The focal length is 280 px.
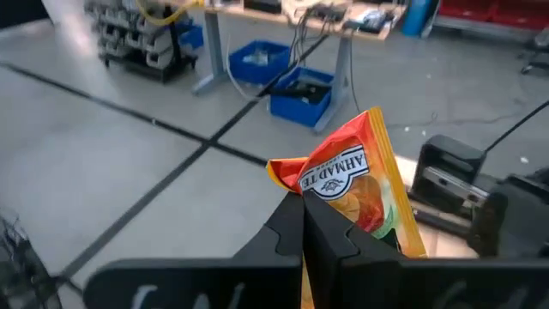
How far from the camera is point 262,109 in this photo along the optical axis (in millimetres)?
2373

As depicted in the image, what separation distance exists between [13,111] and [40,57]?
1.120m

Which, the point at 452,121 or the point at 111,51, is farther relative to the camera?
the point at 111,51

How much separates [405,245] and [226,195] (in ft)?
5.295

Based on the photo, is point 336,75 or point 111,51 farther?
point 111,51

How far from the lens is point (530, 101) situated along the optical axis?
2.552 m

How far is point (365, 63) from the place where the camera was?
10.186 ft

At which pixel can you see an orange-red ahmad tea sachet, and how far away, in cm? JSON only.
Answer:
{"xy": [364, 184], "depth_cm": 10.7}

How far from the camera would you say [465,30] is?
372.2 cm

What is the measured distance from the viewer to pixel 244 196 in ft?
5.465

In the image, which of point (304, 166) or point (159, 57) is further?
point (159, 57)

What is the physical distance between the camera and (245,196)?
1666 mm

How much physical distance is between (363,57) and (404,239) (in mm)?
3469

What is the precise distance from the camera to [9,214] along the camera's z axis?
1.553 meters

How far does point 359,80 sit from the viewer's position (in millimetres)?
2812

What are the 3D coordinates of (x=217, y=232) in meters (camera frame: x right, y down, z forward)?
(-0.317, 0.401, 1.481)

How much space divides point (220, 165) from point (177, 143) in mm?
410

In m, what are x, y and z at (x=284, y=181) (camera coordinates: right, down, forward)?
(0.003, 0.009, 0.108)
